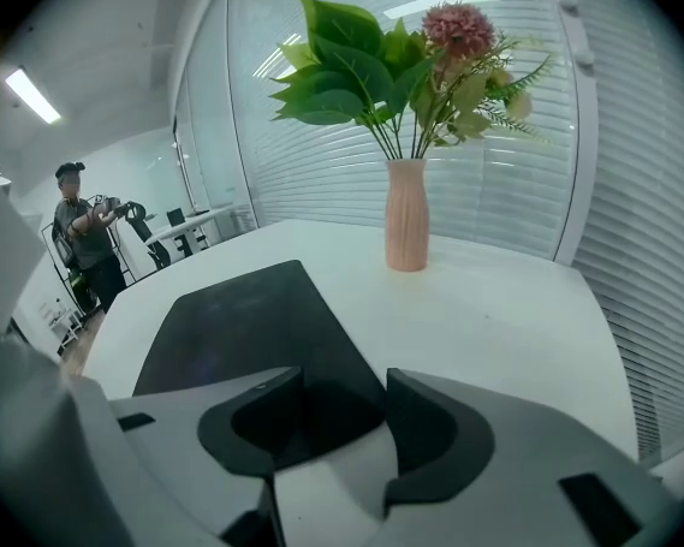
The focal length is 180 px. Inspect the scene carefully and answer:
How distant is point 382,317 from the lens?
0.180 metres

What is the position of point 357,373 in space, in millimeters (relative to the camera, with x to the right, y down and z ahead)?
(12, 76, 128)

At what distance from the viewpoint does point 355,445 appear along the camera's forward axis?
84 mm

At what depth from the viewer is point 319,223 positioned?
1.856ft

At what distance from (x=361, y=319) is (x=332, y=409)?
0.093 m

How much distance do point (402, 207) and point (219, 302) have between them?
279mm

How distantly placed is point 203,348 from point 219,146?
130.4cm

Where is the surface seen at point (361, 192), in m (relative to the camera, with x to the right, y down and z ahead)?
(0.047, -0.202, 0.434)

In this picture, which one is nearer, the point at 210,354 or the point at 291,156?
the point at 210,354

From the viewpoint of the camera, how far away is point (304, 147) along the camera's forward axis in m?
0.488

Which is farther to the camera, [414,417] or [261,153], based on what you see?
[261,153]

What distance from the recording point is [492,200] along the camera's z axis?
25.3 centimetres

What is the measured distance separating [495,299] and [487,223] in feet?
0.596

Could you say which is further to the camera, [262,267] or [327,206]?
[327,206]

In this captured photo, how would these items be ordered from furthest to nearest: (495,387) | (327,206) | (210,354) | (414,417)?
(327,206), (210,354), (495,387), (414,417)

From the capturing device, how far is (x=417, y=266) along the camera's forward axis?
0.786ft

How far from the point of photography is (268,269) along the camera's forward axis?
0.304 metres

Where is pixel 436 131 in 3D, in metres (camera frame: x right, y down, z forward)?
(0.106, -0.163, 0.163)

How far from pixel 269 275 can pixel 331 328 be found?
0.526ft

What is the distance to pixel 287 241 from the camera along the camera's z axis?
439 millimetres

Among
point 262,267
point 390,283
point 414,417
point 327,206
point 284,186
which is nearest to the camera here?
point 414,417

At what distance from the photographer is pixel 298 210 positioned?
64.0 centimetres

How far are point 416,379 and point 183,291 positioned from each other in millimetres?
391
